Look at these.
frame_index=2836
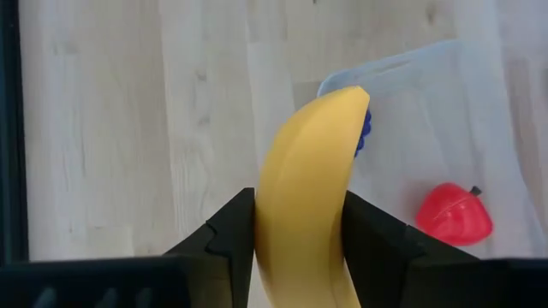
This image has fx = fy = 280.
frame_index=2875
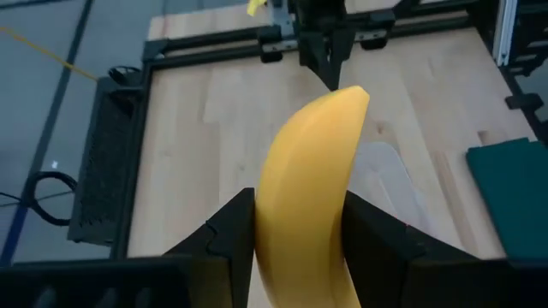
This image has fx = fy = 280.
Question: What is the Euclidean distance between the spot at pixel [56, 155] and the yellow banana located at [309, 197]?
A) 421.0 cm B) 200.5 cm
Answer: B

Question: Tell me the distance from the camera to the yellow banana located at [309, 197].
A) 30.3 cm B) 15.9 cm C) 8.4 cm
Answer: C

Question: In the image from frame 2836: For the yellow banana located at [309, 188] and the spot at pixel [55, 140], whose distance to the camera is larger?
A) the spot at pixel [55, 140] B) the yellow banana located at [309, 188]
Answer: A

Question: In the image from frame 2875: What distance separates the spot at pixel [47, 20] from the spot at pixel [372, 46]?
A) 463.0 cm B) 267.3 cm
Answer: B

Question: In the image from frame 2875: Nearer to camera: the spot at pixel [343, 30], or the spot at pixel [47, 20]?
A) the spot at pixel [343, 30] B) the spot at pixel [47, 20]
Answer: A

